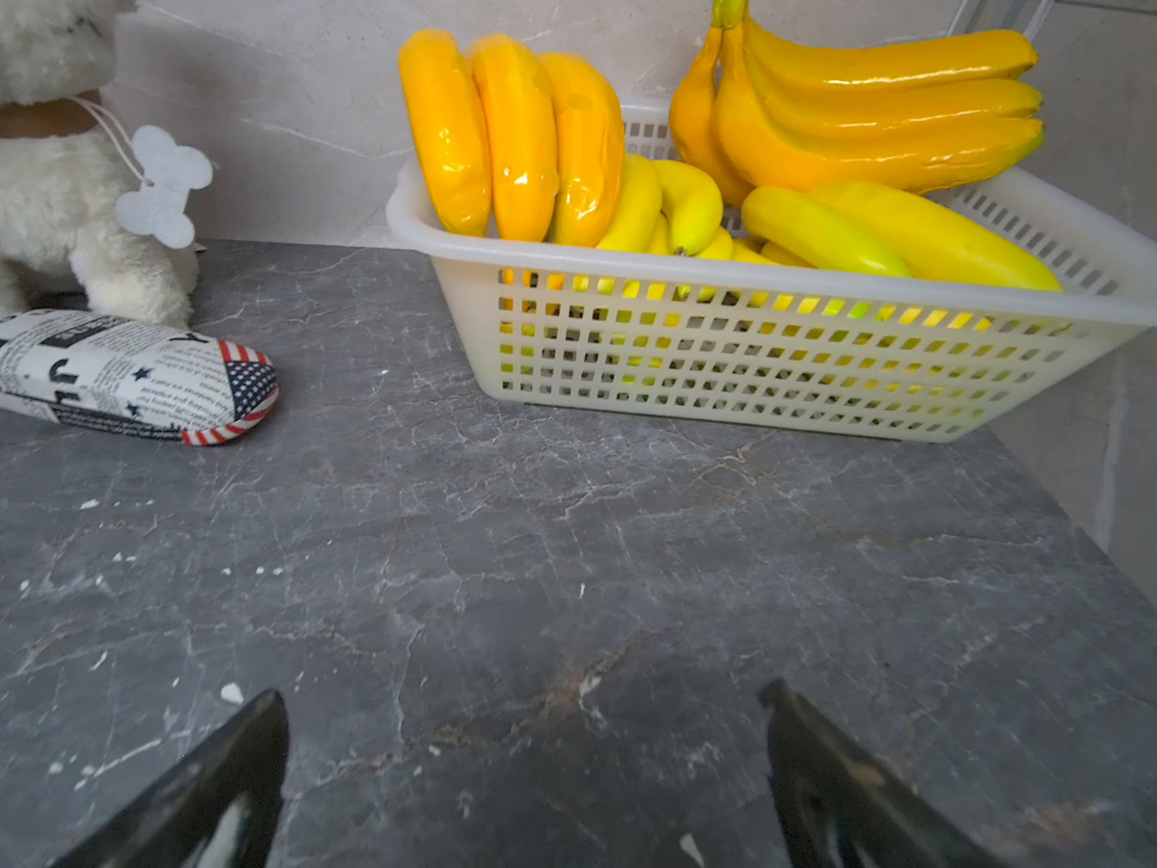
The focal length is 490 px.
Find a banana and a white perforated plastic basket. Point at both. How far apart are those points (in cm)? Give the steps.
Banana: at (434, 70), depth ≈ 21.5 cm
White perforated plastic basket: at (695, 338), depth ≈ 22.1 cm
Gap in the image plane ≈ 16.0 cm
Depth gap = 22.1 − 21.5 = 0.6 cm
Total distance = √(gap in the image plane² + depth gap²) = √(16.0² + 0.6²) = 16.0 cm
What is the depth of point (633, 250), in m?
0.240
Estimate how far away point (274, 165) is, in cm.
40.0
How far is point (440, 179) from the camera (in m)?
0.208
